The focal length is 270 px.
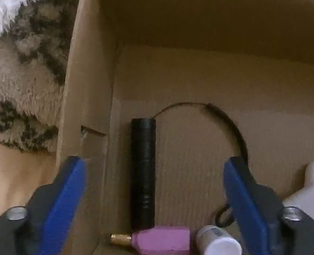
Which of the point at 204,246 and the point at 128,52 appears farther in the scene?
the point at 128,52

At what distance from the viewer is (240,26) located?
0.556ft

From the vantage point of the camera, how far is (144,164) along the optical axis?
0.201 metres

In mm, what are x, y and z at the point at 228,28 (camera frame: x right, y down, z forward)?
(51, -69, 176)

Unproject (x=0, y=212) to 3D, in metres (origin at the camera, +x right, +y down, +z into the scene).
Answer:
(-0.140, 0.082, 0.206)

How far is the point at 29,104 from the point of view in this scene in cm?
19.1

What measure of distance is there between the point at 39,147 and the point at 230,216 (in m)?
0.177

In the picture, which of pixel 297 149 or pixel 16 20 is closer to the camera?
pixel 16 20

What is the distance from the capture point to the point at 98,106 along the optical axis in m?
0.176

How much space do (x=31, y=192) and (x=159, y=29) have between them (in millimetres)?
175

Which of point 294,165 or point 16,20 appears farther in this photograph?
point 294,165

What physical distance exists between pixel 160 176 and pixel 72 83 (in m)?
0.120

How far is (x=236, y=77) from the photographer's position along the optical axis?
0.222 meters

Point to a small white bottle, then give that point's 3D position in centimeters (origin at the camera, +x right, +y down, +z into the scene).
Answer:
(218,246), at (4.2, 8.3, 16.8)

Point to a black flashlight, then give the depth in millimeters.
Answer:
(142,172), 200 millimeters

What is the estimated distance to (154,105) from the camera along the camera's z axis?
0.220m

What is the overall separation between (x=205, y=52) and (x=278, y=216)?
0.172 m

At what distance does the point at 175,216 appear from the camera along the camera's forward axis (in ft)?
0.694

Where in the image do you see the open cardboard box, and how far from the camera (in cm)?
[244,3], 14.0 cm

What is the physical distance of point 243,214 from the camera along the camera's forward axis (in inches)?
3.64
